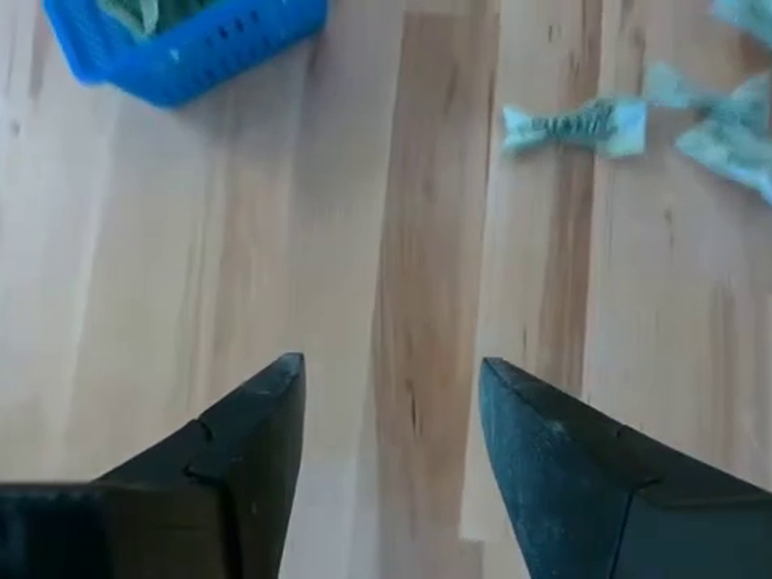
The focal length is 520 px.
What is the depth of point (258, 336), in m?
0.232
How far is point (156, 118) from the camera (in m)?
0.252
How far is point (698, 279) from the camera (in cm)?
21.3
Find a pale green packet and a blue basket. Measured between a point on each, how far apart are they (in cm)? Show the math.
Pale green packet: pixel (603, 127), depth ≈ 21.8 cm
Blue basket: pixel (168, 66), depth ≈ 20.9 cm
Gap in the image plane ≈ 18.2 cm
Depth gap = 21.8 - 20.9 = 0.9 cm
Straight-line distance = √(gap in the image plane² + depth gap²) = √(18.2² + 0.9²) = 18.2 cm
